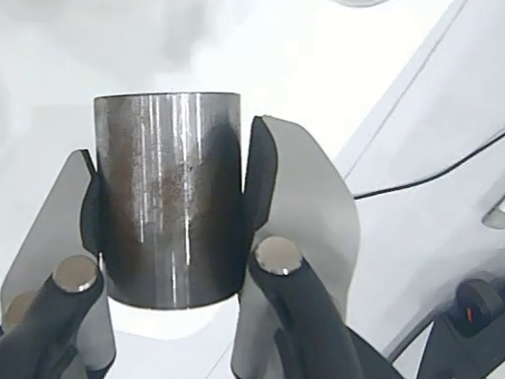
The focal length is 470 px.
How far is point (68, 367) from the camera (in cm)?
7.6
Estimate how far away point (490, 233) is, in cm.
116.4
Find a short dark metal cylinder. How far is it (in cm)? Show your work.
Pixel: (169, 153)
Opposite edges: (166, 94), (177, 309)
Span in pixels = √((177 - 166)² + (309 - 94)²) = 215 px
True span ≈ 4.6 cm
Distance from the camera = focal length × true span / span in pixels = 470 × 4.6 / 215 = 10.1 cm
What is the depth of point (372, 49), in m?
0.249
